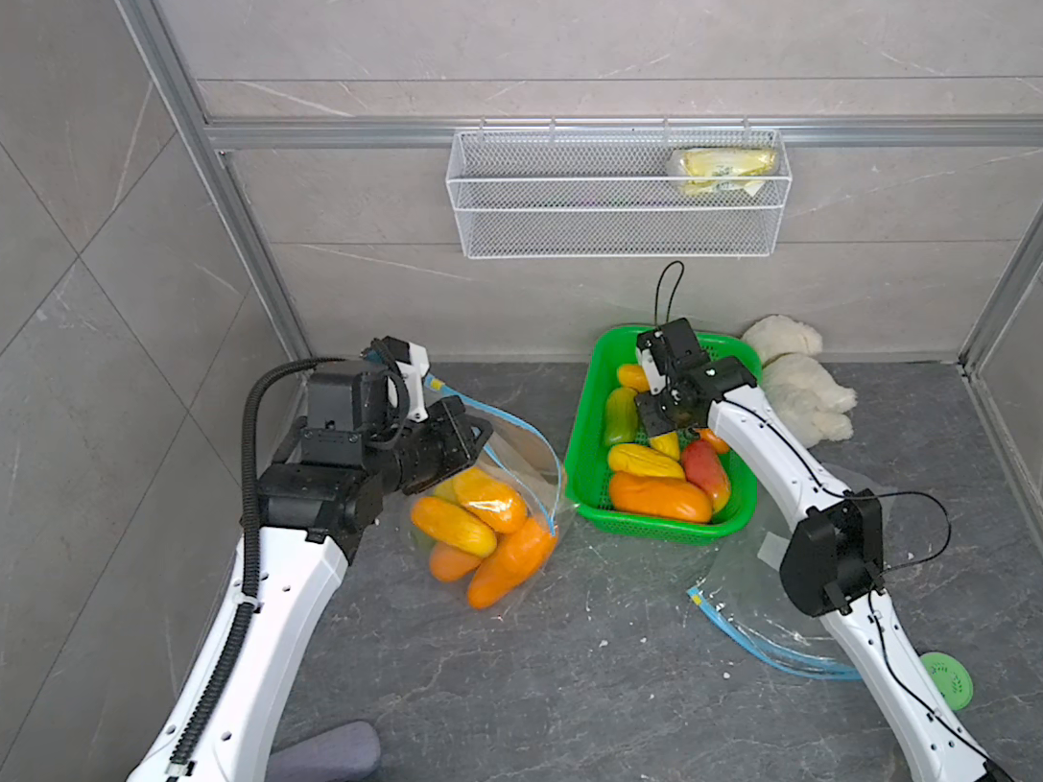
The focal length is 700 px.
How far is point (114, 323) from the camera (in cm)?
79.7
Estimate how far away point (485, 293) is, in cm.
116.7
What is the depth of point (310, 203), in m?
1.029
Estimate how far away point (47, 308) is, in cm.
70.1
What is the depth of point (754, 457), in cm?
77.3
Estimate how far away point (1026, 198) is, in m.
1.031
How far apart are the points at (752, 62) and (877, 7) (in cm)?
15.1
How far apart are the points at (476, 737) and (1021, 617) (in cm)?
72.8
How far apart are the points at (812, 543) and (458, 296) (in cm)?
73.1
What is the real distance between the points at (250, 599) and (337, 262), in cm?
77.5
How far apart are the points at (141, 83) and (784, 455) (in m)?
0.887
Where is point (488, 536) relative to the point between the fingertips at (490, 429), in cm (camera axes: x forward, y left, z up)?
12.4, 2.3, -13.7
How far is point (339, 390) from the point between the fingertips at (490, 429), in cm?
23.0
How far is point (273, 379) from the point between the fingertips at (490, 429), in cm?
23.1
